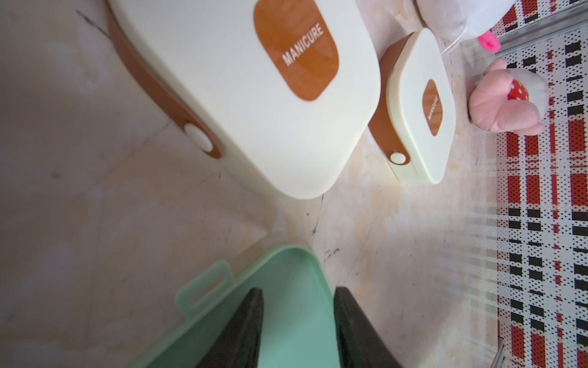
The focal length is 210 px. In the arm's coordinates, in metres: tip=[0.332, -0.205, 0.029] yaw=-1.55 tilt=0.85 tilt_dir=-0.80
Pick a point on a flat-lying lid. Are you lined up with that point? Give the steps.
Flat-lying lid: at (286, 280)
Spot straight below the gripper: (280, 289)
Gap right in the picture: about 0.004 m
Gap up in the picture: about 0.003 m
Picture right, in the arm's axes = (cos(yaw), sin(yaw)) = (cos(-1.55), sin(-1.55)) = (0.021, -1.000)
Picture up, in the arm's axes = (-sin(yaw), cos(yaw)) = (1.000, 0.021)
Move = gap right * picture right + gap up * picture up = 0.004 * (0.021, -1.000) + 0.003 * (1.000, 0.021) = (0.003, -0.004) m
Goal = tip + move = (0.332, -0.205) + (0.003, -0.004) = (0.335, -0.209) m
Length of the move = sqrt(0.003^2 + (-0.004)^2) = 0.005 m
Lined up (within 0.02 m)? 0.005 < 0.02, so yes
